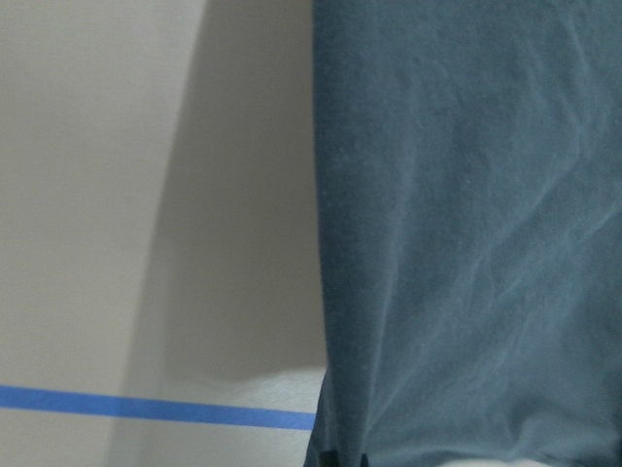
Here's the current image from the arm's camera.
The distance from the camera to the point at (154, 362) is 0.20 metres.
The vector from the point at (512, 338) to the point at (65, 254) has a length of 0.24 metres.
Between the point at (65, 254) and the point at (491, 335), the one more in the foreground is the point at (65, 254).
The camera is separated from the point at (512, 338) by 0.26 metres.
From the lens, the point at (438, 451) is about 0.27 metres away.
The vector from the point at (438, 451) to the point at (154, 362) has a length of 0.17 metres.
The distance of the point at (491, 335) from the point at (50, 105) is about 0.24 metres.
Relative to the camera, the point at (50, 105) sits at a depth of 0.17 metres.
